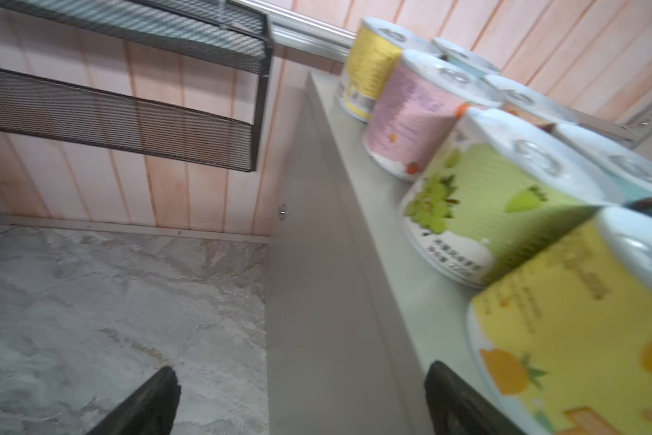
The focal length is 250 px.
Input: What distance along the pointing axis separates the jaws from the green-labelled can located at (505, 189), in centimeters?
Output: About 4.1 cm.
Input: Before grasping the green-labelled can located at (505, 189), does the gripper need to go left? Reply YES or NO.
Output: NO.
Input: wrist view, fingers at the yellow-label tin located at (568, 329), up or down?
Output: Up.
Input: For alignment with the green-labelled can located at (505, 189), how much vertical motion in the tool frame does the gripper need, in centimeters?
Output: 5.5 cm up.
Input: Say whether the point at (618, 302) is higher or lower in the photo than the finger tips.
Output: Higher.
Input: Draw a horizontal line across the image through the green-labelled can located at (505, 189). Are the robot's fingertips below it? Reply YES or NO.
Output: YES.
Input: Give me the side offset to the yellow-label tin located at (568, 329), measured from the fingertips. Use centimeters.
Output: 8.9 cm right.
